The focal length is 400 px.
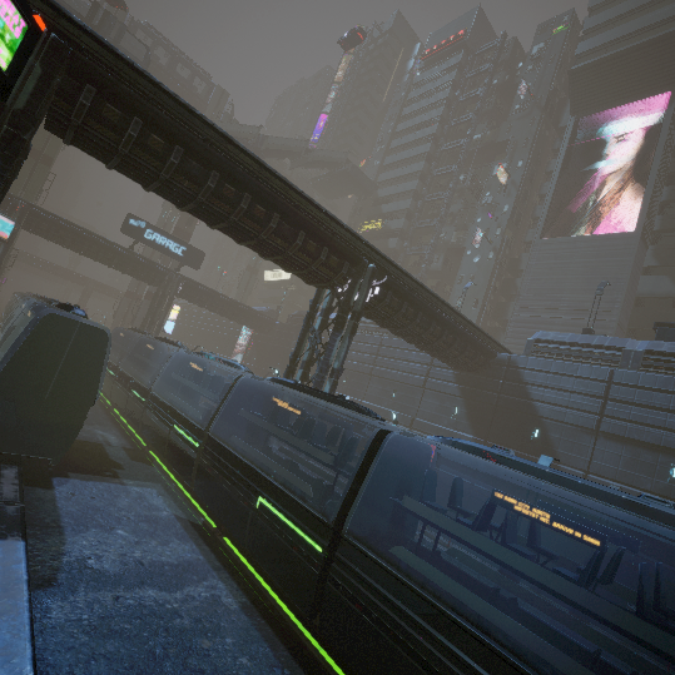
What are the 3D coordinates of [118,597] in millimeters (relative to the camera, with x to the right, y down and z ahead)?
(-5269, 6278, 9564)

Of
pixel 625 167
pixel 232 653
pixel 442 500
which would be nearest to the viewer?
pixel 232 653

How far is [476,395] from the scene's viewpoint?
2731cm

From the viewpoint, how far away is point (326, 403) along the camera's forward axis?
19.0 metres

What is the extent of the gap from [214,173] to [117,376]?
2006 cm

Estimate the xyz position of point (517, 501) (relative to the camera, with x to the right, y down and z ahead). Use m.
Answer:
(3.24, 2.95, 7.05)

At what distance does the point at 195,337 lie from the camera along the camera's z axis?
225 ft

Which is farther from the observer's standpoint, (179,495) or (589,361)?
(589,361)

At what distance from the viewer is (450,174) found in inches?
2212

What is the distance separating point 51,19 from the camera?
36.6 ft

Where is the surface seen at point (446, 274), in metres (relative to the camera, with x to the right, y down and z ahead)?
(14.26, -8.11, 52.38)

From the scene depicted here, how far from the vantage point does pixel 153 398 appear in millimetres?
21687

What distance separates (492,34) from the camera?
207 ft

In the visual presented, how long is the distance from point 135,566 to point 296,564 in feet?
15.4

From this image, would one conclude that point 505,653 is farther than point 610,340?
No

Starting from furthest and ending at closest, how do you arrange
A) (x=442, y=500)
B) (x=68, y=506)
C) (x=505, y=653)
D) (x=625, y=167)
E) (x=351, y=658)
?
(x=625, y=167) → (x=442, y=500) → (x=68, y=506) → (x=351, y=658) → (x=505, y=653)

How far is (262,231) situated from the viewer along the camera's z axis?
1605cm

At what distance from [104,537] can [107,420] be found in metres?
16.7

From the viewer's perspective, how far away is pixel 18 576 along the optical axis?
805 cm

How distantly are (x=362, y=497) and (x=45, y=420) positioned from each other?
36.4 ft

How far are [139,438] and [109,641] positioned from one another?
56.4 ft

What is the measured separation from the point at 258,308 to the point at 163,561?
4688 cm

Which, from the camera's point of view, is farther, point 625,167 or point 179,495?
point 625,167
